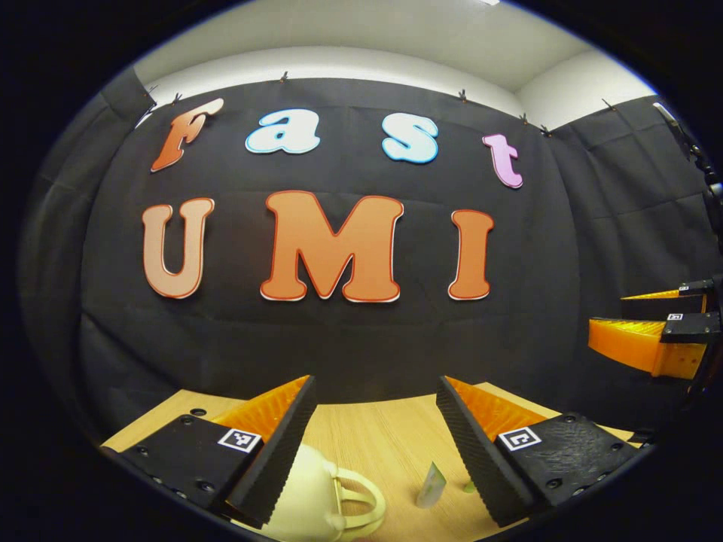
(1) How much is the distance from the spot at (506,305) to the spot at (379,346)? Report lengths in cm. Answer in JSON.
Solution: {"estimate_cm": 44.2}
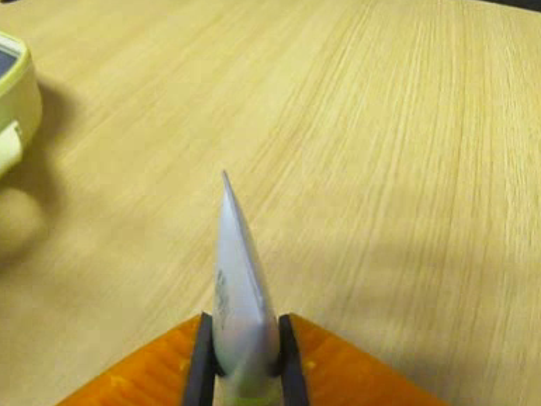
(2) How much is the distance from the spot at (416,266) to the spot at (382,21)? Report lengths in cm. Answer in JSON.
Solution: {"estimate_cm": 30.0}
